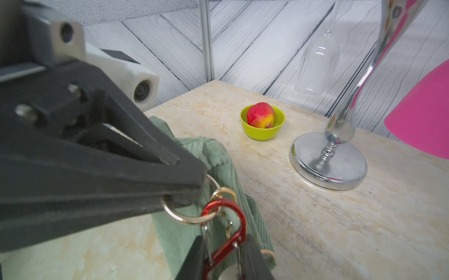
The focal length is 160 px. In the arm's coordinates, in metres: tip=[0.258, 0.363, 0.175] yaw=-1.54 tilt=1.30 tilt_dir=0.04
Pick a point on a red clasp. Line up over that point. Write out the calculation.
Red clasp: at (241, 218)
Spot straight below the gripper: (223, 237)
Error right in the image: about 0.011 m
Error up in the image: about 0.002 m
Image right, in the arm's axes = (cos(yaw), sin(yaw)) = (cos(-1.54), sin(-1.54)) = (0.031, -1.000)
Image up, in the arm's axes = (-sin(yaw), cos(yaw)) = (1.000, 0.031)
Move = error right * image right + error up * image up = 0.011 * (0.031, -1.000) + 0.002 * (1.000, 0.031) = (0.002, -0.011) m
Target = tip + move = (0.258, 0.363) + (0.002, -0.011) = (0.260, 0.352) m
Distance to move = sqrt(0.002^2 + (-0.011)^2) = 0.011 m
Lined up to begin with (within 0.02 m)? 0.011 < 0.02, so yes
